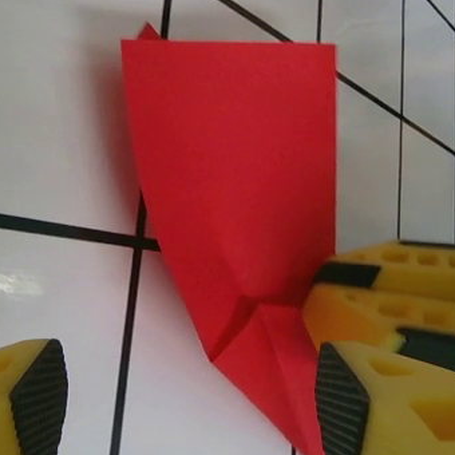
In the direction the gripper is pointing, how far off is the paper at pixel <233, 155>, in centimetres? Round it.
Something like 10 cm.

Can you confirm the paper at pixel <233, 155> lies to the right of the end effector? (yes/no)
Yes

